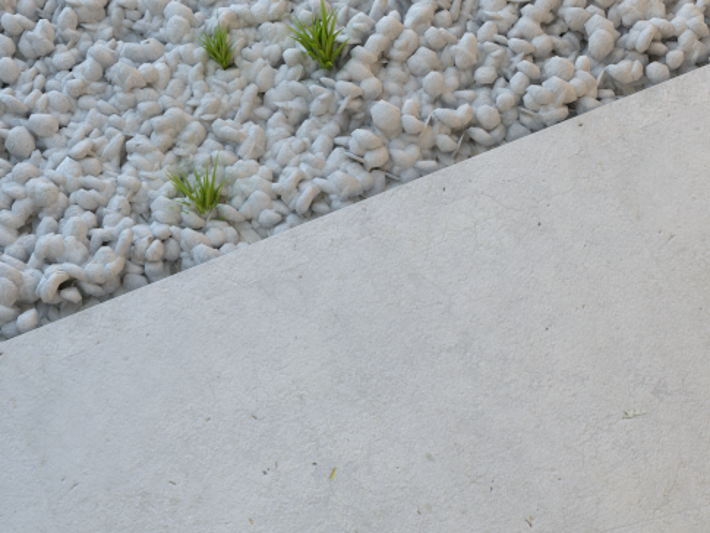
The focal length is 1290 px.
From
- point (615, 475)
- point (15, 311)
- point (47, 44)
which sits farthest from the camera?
point (47, 44)

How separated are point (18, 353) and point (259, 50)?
61 cm

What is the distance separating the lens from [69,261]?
1.88 metres

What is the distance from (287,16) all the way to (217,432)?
0.69 meters

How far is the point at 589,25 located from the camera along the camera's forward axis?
6.62ft

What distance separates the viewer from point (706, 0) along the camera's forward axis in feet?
6.67

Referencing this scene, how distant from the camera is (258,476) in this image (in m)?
1.74

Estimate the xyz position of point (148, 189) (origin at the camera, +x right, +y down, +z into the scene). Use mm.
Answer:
(-309, -115, 1938)

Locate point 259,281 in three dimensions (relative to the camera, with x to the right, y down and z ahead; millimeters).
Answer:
(-136, 22, 1849)

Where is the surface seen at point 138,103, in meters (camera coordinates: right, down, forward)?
(-0.33, -0.25, 1.99)

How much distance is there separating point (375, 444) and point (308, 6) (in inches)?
28.5

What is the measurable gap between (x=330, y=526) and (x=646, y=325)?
528 millimetres

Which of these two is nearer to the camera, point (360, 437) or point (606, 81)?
point (360, 437)

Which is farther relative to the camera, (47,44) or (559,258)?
(47,44)

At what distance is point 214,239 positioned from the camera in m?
1.90

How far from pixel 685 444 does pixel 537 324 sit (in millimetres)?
259

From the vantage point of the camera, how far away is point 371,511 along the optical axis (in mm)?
1717

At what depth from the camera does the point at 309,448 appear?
1.75 metres

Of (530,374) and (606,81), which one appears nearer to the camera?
(530,374)

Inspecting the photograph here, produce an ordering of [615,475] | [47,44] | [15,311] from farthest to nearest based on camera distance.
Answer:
[47,44] > [15,311] > [615,475]

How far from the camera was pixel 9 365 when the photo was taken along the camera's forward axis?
5.89 feet

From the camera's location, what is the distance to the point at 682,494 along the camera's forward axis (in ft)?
5.68

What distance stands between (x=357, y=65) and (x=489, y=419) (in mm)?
584
